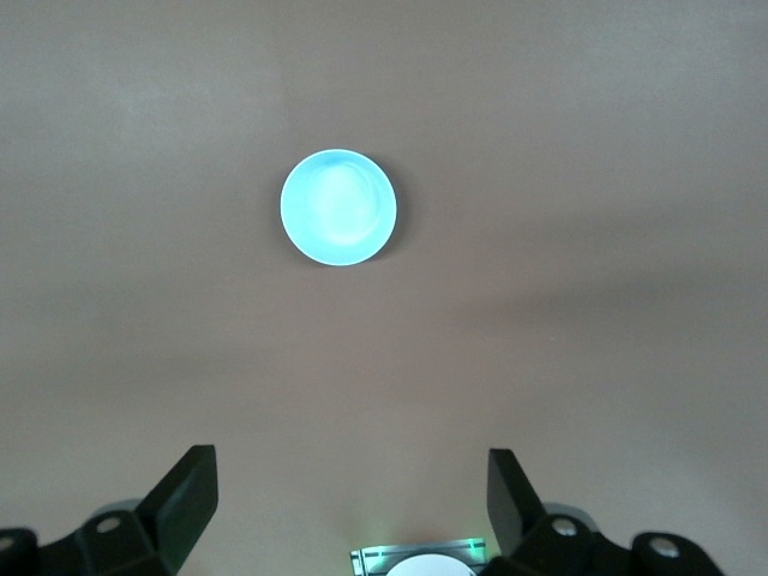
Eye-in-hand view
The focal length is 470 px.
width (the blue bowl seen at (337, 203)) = 0.121 m
